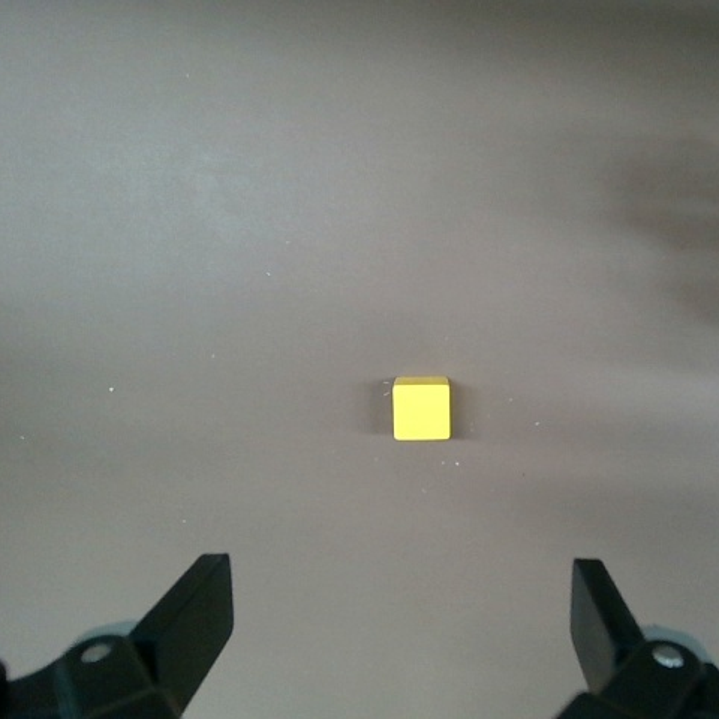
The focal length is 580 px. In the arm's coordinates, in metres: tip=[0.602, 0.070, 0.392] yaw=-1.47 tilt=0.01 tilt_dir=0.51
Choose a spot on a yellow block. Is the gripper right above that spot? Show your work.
Yellow block: at (420, 397)
Going straight down, the gripper lands at: (431, 389)
Offset right in the picture ≈ -0.011 m
Offset up in the picture ≈ -0.007 m
Picture right, in the arm's axes = (cos(yaw), sin(yaw)) = (cos(-1.47), sin(-1.47)) = (0.101, -0.995)
Picture up, in the arm's axes = (-sin(yaw), cos(yaw)) = (0.995, 0.101)
Move = offset right · picture right + offset up · picture up = -0.011 · (0.101, -0.995) + (-0.007) · (0.995, 0.101) = (-0.008, 0.010) m
Goal = tip + move = (0.602, 0.070) + (-0.008, 0.010) = (0.594, 0.080) m
Distance to move = √((-0.008)² + 0.010²) = 0.013 m
Lined up (within 0.02 m)? 0.013 < 0.02, so yes
